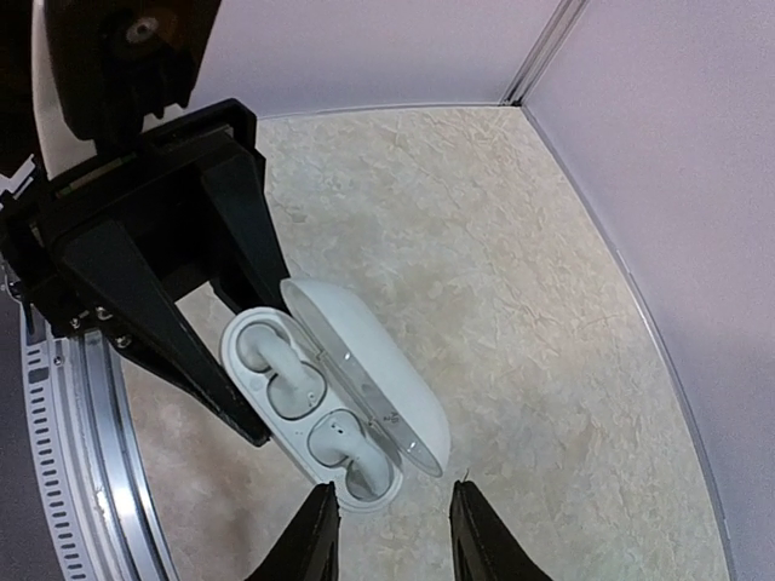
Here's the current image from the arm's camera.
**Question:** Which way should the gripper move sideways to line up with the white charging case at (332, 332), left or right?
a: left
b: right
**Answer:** a: left

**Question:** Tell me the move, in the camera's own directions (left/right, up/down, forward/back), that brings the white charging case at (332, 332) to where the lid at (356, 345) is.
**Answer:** Right 0.2 inches, down 0.1 inches, back 0.0 inches.

